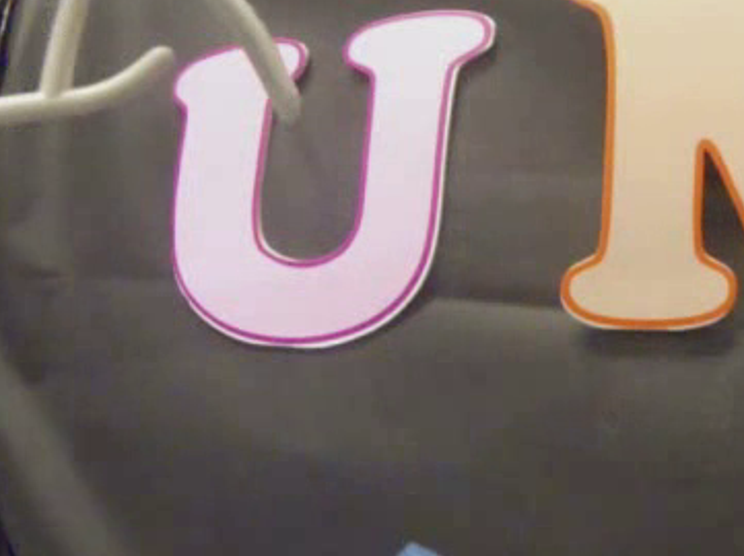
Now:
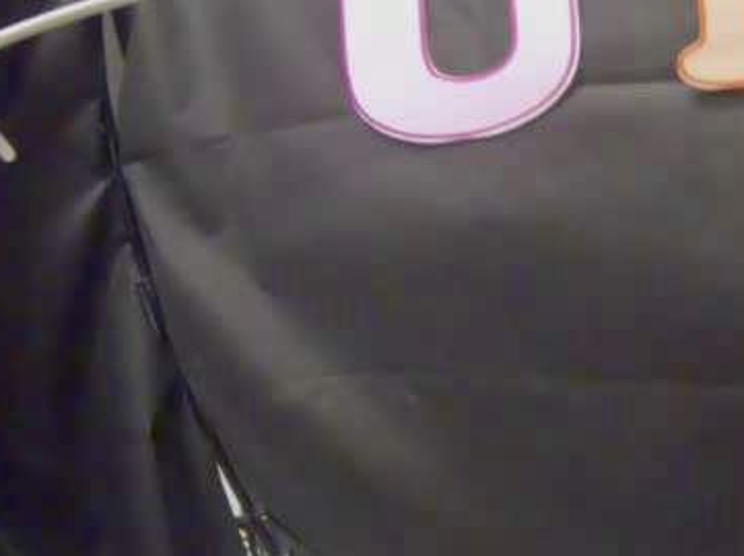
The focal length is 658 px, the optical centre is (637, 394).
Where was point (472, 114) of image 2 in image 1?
[298, 314]
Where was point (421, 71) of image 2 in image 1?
[249, 240]
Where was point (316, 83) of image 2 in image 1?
[147, 227]
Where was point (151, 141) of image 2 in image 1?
out of view
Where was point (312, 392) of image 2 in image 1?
out of view
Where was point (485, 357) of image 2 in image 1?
out of view
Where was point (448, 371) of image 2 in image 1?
out of view
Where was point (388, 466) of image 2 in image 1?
out of view
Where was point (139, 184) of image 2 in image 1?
out of view
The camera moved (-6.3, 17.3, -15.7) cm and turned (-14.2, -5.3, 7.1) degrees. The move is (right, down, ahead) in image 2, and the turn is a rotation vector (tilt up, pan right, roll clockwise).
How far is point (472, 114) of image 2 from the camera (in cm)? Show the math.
Same point in image 1: (298, 314)
Lens distortion: too large to triangulate
Depth by eye ≈ 60.4 cm
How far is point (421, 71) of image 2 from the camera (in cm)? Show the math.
Same point in image 1: (249, 240)
Lens distortion: too large to triangulate
Depth by eye ≈ 58.5 cm
